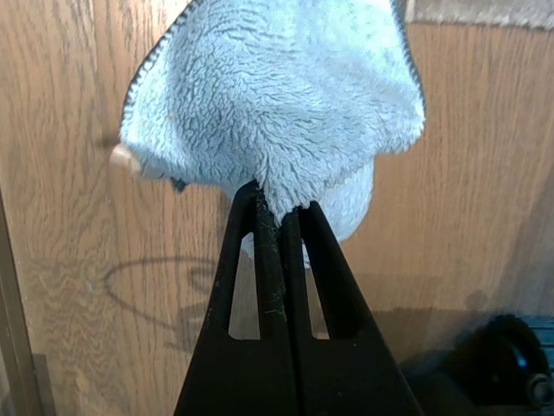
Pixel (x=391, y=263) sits 0.558 m from the camera.
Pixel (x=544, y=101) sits 0.492 m from the camera.
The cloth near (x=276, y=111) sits 0.129 m from the camera.
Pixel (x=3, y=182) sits 0.482 m from the camera.
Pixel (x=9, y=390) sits 0.529 m from the camera.
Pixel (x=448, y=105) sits 0.487 m from the camera.
